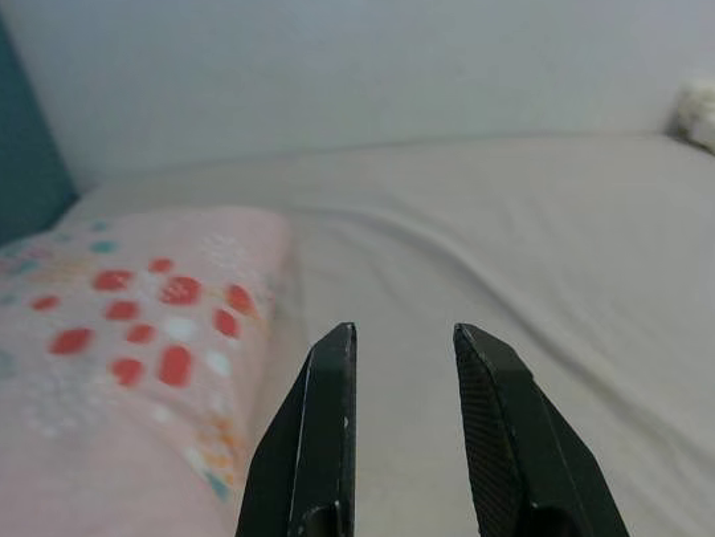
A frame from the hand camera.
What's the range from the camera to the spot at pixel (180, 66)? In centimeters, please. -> Roughly 81.2 cm.
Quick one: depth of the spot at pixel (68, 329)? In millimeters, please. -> Roughly 396 mm.
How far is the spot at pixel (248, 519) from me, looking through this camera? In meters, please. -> Roughly 0.066 m.
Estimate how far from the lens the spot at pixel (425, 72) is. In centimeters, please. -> Roughly 85.2 cm.
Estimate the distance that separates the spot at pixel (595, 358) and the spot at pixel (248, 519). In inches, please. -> Roughly 19.0 in.
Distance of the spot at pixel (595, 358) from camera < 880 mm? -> Yes.
